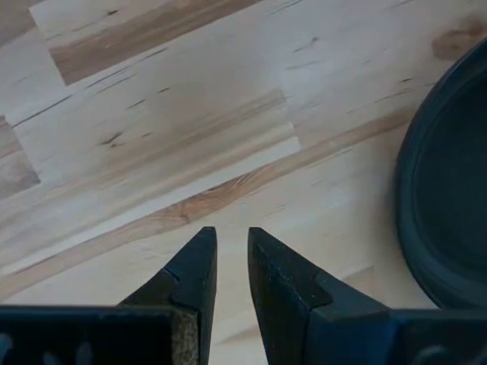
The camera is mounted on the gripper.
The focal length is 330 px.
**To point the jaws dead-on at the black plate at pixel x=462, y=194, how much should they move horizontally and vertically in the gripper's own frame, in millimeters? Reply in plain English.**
Move the gripper 155 millimeters to the right and 22 millimeters down.

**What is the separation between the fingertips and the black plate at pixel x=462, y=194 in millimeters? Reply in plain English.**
185 millimeters, roughly.

